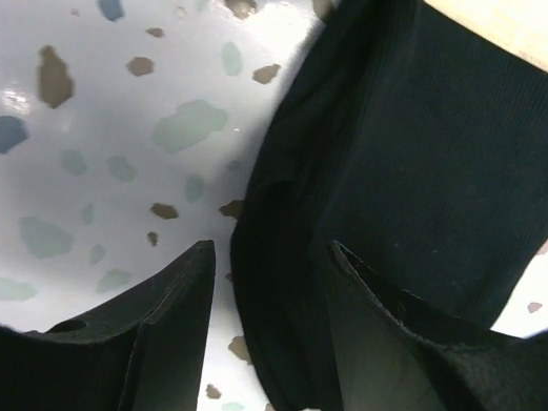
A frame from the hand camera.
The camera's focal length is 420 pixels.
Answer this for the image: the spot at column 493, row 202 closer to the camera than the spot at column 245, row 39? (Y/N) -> N
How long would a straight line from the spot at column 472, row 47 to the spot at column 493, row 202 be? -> Best guess: 6.7 centimeters.
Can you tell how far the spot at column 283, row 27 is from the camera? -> Somewhere near 14.6 centimeters.
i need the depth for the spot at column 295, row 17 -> 14.5 centimeters or so.
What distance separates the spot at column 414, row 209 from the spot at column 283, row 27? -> About 9.1 centimeters.
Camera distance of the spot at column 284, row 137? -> The spot at column 284, row 137 sits about 15.4 centimeters away.
